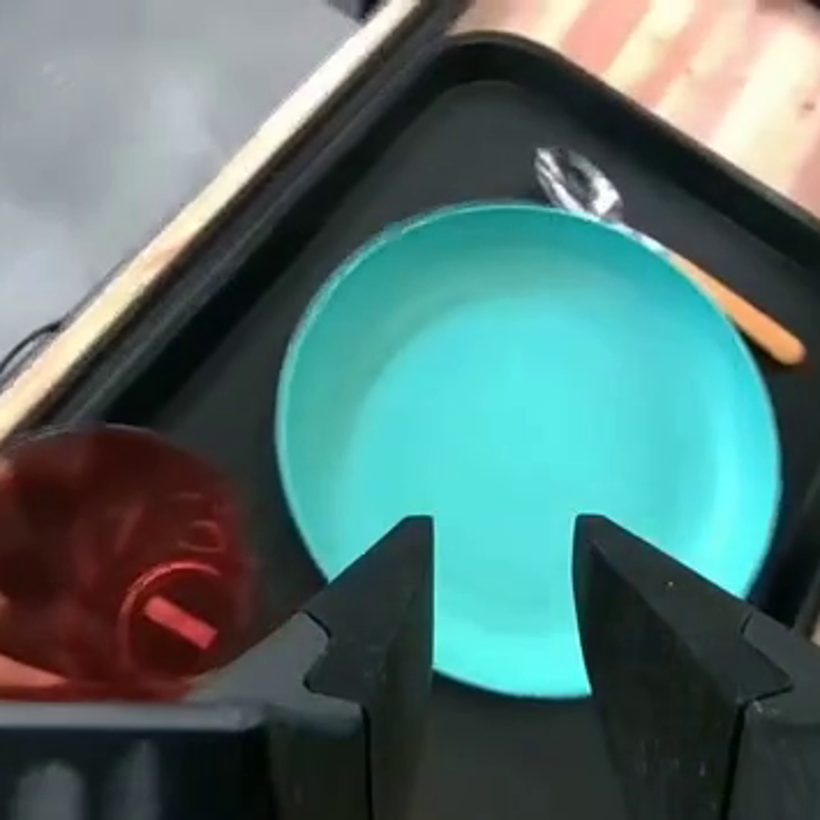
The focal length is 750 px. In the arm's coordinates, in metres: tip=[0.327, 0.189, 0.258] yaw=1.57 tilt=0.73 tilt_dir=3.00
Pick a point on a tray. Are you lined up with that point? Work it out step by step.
Tray: at (426, 148)
Going straight down, the gripper lands at: (398, 667)
Gap right in the picture ≈ 0.009 m
Gap up in the picture ≈ 0.300 m
Picture right, in the arm's axes = (cos(yaw), sin(yaw)) = (cos(1.57), sin(1.57)) = (0.001, 1.000)
Picture up, in the arm's axes = (-sin(yaw), cos(yaw)) = (-1.000, 0.001)
Move = gap right × picture right + gap up × picture up = 0.009 × (0.001, 1.000) + 0.300 × (-1.000, 0.001) = (-0.300, 0.009) m
Target = tip + move = (0.327, 0.189) + (-0.300, 0.009) = (0.027, 0.198) m
Distance to move = √((-0.300)² + 0.009²) = 0.300 m
Lined up (within 0.02 m)? 0.300 ≥ 0.02, so no
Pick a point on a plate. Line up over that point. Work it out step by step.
Plate: at (523, 391)
Going straight down, the gripper lands at: (398, 667)
Gap right in the picture ≈ 0.064 m
Gap up in the picture ≈ 0.144 m
Picture right, in the arm's axes = (cos(yaw), sin(yaw)) = (cos(1.57), sin(1.57)) = (0.001, 1.000)
Picture up, in the arm's axes = (-sin(yaw), cos(yaw)) = (-1.000, 0.001)
Move = gap right × picture right + gap up × picture up = 0.064 × (0.001, 1.000) + 0.144 × (-1.000, 0.001) = (-0.144, 0.064) m
Target = tip + move = (0.327, 0.189) + (-0.144, 0.064) = (0.183, 0.253) m
Distance to move = √((-0.144)² + 0.064²) = 0.158 m
Already lined up (within 0.02 m)? 0.158 ≥ 0.02, so no
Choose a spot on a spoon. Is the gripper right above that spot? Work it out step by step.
Spoon: at (580, 188)
Going straight down, the gripper lands at: (398, 667)
Gap right in the picture ≈ 0.100 m
Gap up in the picture ≈ 0.270 m
Picture right, in the arm's axes = (cos(yaw), sin(yaw)) = (cos(1.57), sin(1.57)) = (0.001, 1.000)
Picture up, in the arm's axes = (-sin(yaw), cos(yaw)) = (-1.000, 0.001)
Move = gap right × picture right + gap up × picture up = 0.100 × (0.001, 1.000) + 0.270 × (-1.000, 0.001) = (-0.270, 0.100) m
Target = tip + move = (0.327, 0.189) + (-0.270, 0.100) = (0.057, 0.289) m
Distance to move = √((-0.270)² + 0.100²) = 0.288 m
Lined up (within 0.02 m)? 0.288 ≥ 0.02, so no
